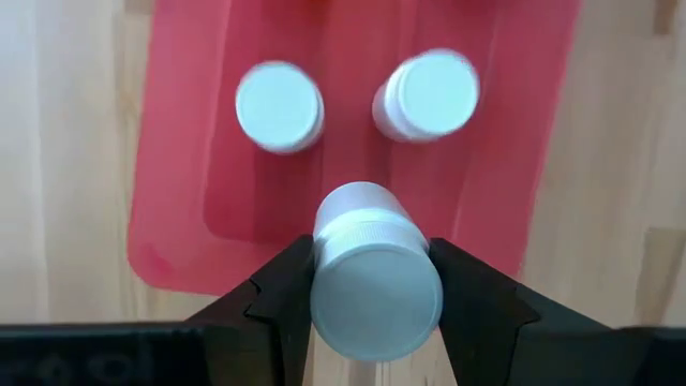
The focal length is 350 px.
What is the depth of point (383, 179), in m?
0.222
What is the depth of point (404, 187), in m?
0.223
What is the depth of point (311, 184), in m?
0.221
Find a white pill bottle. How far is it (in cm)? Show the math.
Location: (374, 295)
Opposite edges: (315, 268), (438, 275)
Size in pixels = sqrt((438 - 315)^2 + (275 - 268)^2) = 123 px
Actual size: about 3.3 cm
Distance = focal length * actual size / size in pixels = 350 * 3.3 / 123 = 9.4 cm
